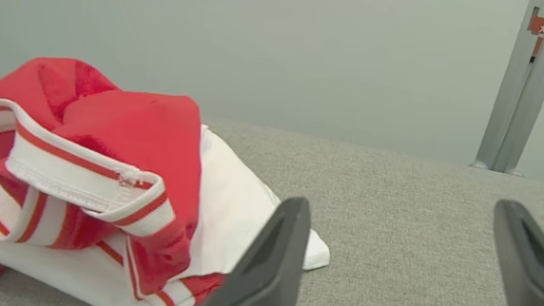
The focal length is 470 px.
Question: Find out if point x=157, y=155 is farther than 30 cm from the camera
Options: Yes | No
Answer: No

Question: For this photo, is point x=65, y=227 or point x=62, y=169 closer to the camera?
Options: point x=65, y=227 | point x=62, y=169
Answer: point x=62, y=169

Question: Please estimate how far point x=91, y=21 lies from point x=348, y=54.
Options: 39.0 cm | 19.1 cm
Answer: 39.0 cm

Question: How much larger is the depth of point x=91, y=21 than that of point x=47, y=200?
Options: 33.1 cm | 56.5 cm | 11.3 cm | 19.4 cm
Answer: 56.5 cm

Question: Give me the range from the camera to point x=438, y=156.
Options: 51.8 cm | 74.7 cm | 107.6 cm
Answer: 74.7 cm

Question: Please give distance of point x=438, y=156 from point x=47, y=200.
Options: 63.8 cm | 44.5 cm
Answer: 63.8 cm

